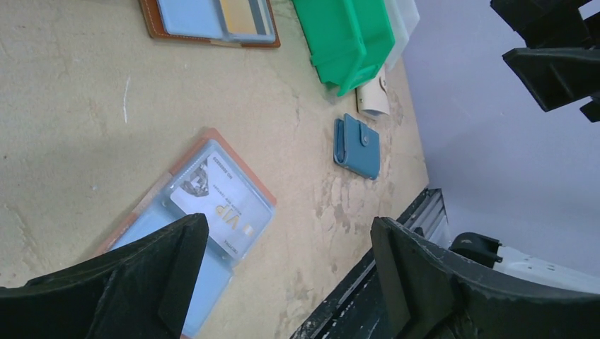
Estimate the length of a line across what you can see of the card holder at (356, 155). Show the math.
Actual size ≈ 8.1 cm
Opposite edges: (356, 120), (356, 173)
Size in the image = 173 - 120 = 53 px
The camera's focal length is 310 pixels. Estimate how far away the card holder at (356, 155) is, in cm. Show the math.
Distance = focal length × actual size / size in the image = 310 × 8.1 / 53 = 47.4 cm
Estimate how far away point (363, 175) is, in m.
0.480
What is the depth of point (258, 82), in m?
0.339
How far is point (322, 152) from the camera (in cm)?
41.8
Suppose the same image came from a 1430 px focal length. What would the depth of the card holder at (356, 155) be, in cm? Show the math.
Distance = focal length × actual size / size in the image = 1430 × 8.1 / 53 = 218.5 cm
